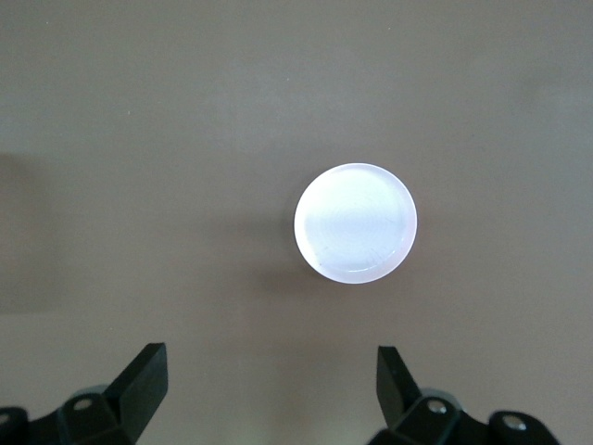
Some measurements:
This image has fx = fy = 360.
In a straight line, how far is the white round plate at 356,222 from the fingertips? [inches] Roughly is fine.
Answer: 16 inches
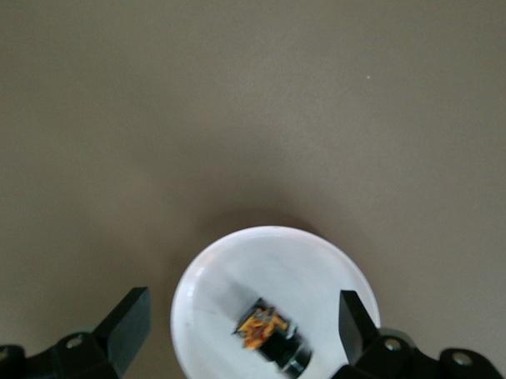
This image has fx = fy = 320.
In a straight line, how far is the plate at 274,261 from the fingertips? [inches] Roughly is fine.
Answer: 5 inches
